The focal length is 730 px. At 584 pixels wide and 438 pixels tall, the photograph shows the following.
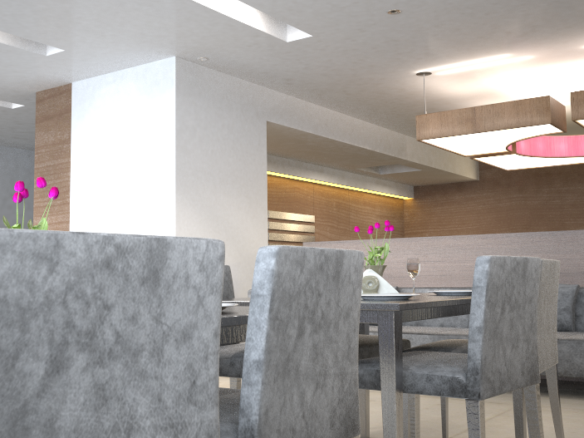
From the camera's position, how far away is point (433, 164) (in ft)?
33.2

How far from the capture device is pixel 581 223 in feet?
35.1

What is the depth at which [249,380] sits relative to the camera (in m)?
1.21

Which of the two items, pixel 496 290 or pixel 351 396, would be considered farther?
pixel 496 290

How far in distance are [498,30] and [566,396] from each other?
2645mm

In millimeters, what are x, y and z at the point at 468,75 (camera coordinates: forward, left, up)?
(6671, -1580, 1294)

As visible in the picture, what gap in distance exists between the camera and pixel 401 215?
39.9 feet

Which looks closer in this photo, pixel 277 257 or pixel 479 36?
pixel 277 257

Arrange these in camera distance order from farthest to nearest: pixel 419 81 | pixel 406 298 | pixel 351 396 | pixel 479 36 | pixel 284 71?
1. pixel 419 81
2. pixel 284 71
3. pixel 479 36
4. pixel 406 298
5. pixel 351 396

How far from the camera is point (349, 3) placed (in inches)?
191

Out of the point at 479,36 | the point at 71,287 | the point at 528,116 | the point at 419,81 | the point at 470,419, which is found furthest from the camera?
the point at 419,81

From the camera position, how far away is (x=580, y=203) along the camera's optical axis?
10.7 m

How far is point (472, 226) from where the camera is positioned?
456 inches

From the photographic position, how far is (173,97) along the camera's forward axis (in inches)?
231

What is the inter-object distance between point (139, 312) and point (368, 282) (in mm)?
1777

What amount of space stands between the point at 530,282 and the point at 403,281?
3585mm

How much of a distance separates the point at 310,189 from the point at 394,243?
4116mm

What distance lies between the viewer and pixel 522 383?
217 cm

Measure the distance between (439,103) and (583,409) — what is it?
4349 mm

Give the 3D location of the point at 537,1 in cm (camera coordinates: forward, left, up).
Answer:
(490, -162, 144)

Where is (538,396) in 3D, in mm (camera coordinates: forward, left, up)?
(2273, -741, -532)

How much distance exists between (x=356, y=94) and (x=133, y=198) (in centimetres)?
254

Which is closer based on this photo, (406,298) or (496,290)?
(496,290)
